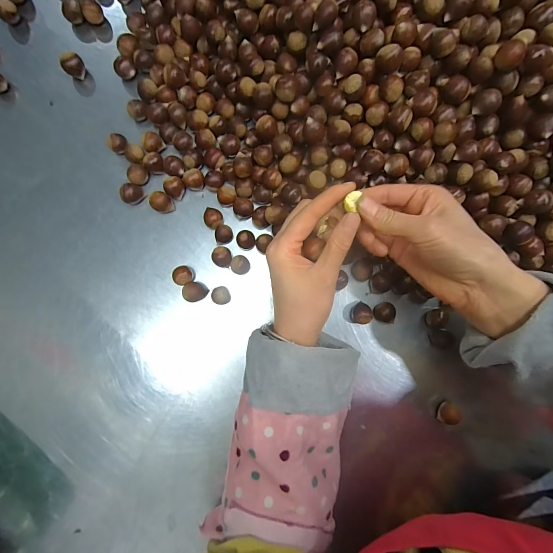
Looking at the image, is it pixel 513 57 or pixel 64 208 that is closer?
pixel 513 57

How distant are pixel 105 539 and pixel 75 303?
0.26m

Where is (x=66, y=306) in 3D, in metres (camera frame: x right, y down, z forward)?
(-0.235, 0.034, 0.352)

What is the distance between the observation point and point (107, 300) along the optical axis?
351 millimetres

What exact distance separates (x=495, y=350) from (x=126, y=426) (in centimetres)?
36.9

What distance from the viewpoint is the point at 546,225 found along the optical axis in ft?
1.02

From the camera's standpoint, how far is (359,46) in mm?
306

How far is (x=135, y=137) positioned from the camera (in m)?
0.36

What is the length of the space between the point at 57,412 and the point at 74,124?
32.5 cm

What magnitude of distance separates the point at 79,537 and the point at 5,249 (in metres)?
0.33

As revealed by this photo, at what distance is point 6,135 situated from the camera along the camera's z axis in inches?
14.72

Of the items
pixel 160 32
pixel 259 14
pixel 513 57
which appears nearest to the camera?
pixel 513 57

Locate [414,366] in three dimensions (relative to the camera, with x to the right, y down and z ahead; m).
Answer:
(0.158, 0.103, 0.360)

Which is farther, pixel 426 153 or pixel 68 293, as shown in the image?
pixel 68 293

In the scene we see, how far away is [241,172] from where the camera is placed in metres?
0.33

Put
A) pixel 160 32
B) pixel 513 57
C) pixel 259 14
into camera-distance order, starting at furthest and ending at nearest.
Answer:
pixel 160 32 → pixel 259 14 → pixel 513 57

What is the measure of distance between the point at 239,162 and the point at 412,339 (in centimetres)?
27.6

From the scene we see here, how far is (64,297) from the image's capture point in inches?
13.85

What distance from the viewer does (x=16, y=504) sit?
1.110ft

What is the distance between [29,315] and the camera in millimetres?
354

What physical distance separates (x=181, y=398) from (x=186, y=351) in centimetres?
5.2

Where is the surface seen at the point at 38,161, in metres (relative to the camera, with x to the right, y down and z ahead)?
(-0.268, -0.129, 0.354)

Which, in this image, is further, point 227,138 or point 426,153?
point 227,138
